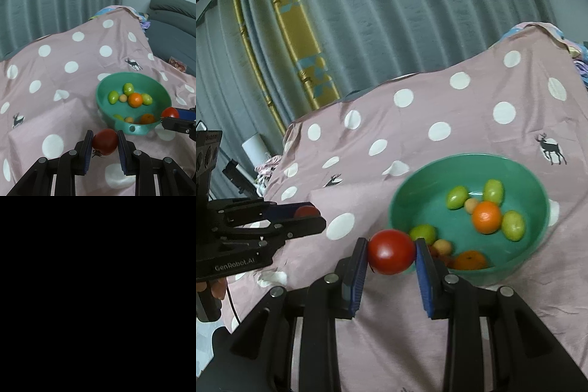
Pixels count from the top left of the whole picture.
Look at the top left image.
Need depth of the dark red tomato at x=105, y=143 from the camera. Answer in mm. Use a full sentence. From the viewpoint of this photo, the dark red tomato at x=105, y=143 is 99 millimetres away.
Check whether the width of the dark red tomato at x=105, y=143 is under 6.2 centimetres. yes
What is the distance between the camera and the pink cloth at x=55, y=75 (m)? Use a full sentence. From where the picture was taken, the pink cloth at x=55, y=75 is about 0.43 metres away.
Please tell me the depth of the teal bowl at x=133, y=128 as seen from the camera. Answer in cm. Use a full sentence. The teal bowl at x=133, y=128 lies at roughly 19 centimetres from the camera.
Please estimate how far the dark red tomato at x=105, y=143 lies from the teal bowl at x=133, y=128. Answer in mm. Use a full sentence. Measured point to point, the dark red tomato at x=105, y=143 and the teal bowl at x=133, y=128 are 107 millimetres apart.
